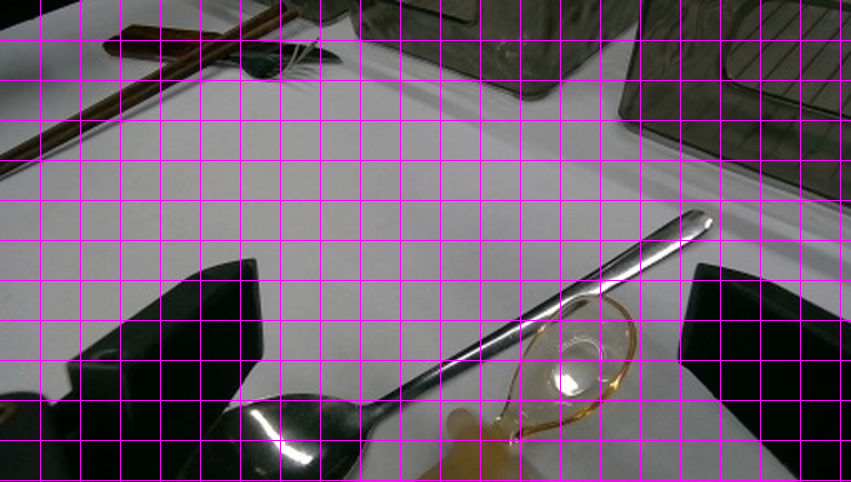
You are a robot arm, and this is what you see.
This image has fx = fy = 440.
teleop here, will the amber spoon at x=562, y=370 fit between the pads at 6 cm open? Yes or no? Yes.
